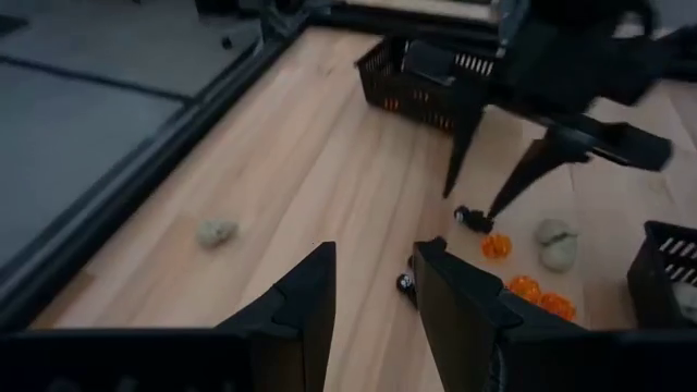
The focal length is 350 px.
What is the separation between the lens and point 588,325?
0.26 metres

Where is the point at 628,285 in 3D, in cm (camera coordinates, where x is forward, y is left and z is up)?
(27.2, -21.7, -6.8)

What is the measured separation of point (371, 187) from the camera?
0.34 meters

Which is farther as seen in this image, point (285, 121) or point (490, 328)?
point (285, 121)

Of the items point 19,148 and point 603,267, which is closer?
point 603,267

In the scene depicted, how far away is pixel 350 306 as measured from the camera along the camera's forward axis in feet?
0.86

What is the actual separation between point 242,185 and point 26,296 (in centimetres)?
17.7

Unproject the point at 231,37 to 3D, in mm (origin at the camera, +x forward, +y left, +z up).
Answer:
(2385, 812, 1100)

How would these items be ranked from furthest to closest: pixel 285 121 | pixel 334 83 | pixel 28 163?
pixel 28 163 → pixel 334 83 → pixel 285 121

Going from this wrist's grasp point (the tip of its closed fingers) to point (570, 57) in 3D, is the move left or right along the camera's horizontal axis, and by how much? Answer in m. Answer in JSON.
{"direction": "right", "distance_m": 0.114}

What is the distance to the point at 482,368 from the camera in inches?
2.57

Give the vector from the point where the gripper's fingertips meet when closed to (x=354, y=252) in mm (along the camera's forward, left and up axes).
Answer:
(186, 7, -25)

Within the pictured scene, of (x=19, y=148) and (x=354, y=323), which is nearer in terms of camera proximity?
(x=354, y=323)

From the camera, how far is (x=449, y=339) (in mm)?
80

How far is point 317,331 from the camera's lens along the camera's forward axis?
0.07 m

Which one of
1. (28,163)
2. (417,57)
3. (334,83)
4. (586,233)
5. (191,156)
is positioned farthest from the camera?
(28,163)

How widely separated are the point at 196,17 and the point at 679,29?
9.549ft

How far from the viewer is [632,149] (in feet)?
0.73

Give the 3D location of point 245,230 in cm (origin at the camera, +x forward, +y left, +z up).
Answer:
(30.9, 9.2, -2.7)

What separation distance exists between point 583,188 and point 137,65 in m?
2.50

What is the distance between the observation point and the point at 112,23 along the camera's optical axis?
253.3 cm

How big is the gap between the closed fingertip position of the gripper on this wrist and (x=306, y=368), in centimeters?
5.2

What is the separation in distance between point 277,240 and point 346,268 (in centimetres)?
6.6

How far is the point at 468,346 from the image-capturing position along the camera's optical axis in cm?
7.1

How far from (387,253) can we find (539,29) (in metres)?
0.19

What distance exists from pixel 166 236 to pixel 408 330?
8.51 inches

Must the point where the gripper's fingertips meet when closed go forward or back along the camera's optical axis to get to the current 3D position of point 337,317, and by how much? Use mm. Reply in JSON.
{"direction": "forward", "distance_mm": 148}
